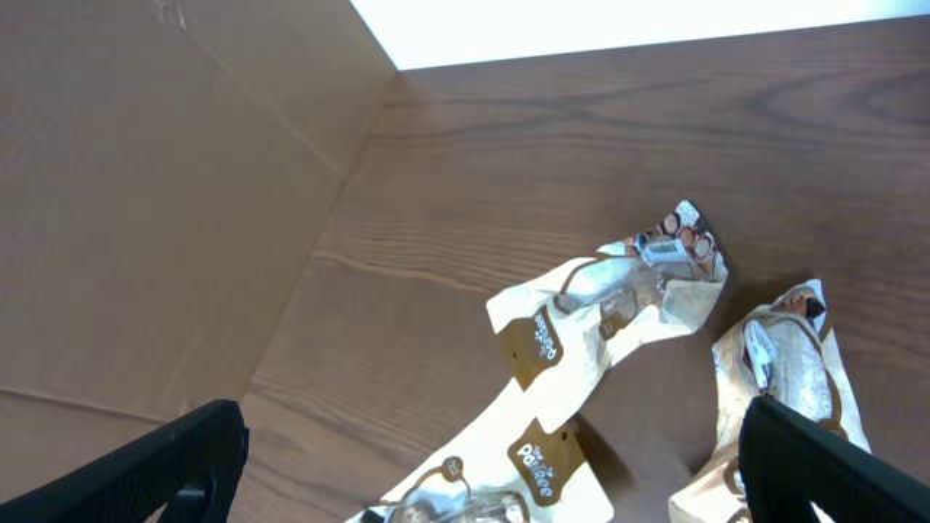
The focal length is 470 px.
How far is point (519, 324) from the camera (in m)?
0.468
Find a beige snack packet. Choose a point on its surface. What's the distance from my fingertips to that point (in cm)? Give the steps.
Where the fingertips would meet: at (463, 429), depth ~ 9.5 cm
Beige snack packet: at (625, 298), depth ~ 41.2 cm
Forward = object depth - fingertip depth = 41.2 - 9.5 = 31.7 cm
Right of the fingertips ~ 13.8 cm
Down from the fingertips ~ -0.2 cm
Distance = sqrt(forward**2 + right**2 + down**2) = sqrt(31.7**2 + 13.8**2 + (-0.2)**2) = 34.6 cm
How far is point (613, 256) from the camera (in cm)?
46.4
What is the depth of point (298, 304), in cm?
64.0
